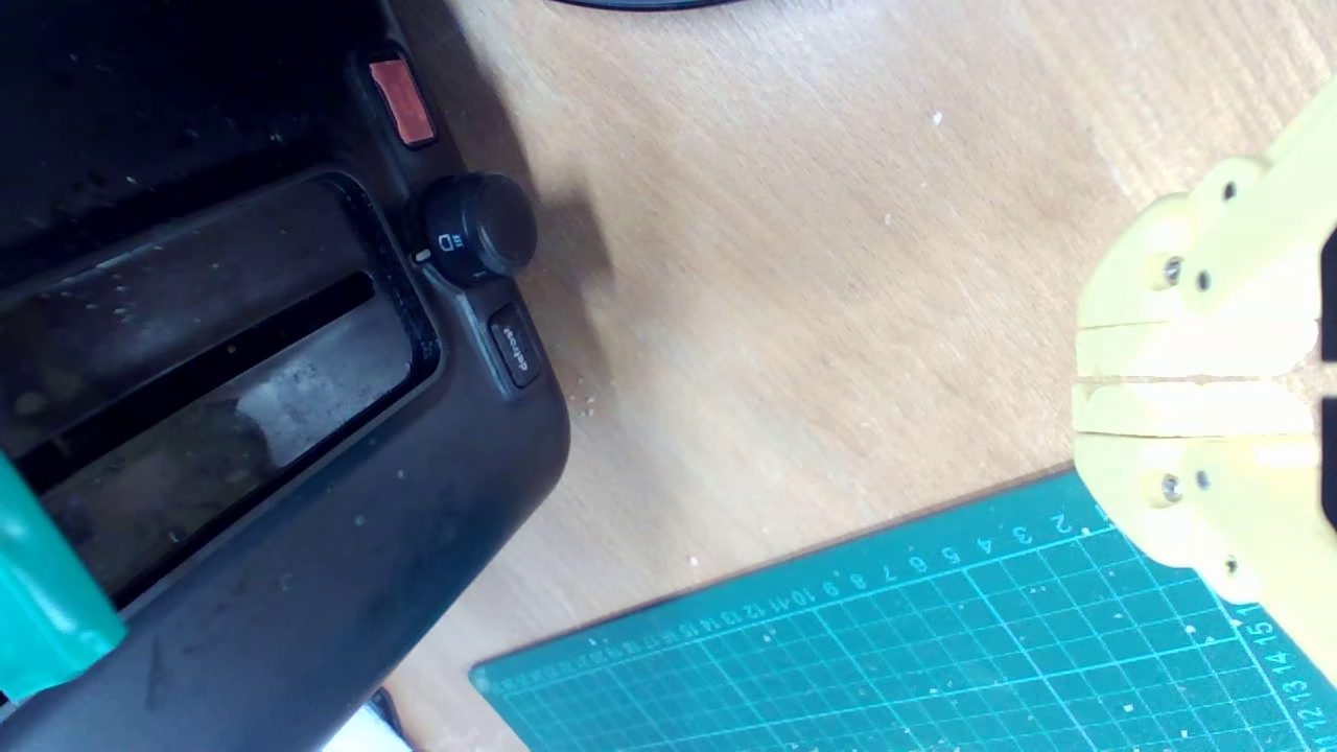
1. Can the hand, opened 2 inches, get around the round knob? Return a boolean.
True
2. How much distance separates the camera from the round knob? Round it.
10 inches.
